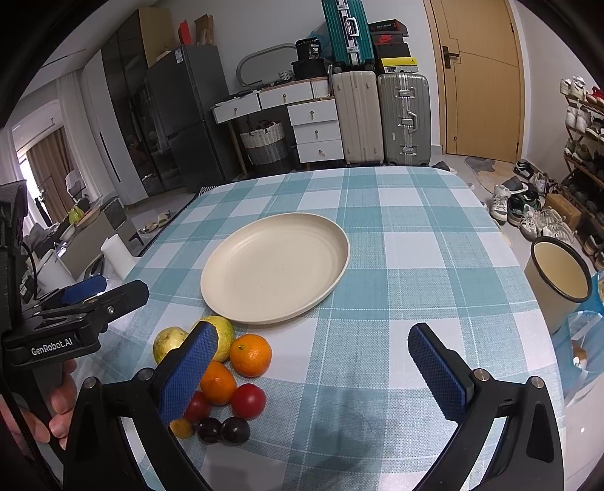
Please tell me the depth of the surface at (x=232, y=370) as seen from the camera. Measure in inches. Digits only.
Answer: 8.3
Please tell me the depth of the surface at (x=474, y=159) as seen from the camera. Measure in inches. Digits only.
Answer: 67.6
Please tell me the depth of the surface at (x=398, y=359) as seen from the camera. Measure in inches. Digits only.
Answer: 7.9
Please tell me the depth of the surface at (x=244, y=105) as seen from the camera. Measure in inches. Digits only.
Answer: 58.1
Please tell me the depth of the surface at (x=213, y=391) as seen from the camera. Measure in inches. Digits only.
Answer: 6.6
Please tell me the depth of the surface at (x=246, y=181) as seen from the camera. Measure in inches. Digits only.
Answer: 22.4
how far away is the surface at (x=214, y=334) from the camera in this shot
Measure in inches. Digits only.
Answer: 4.0
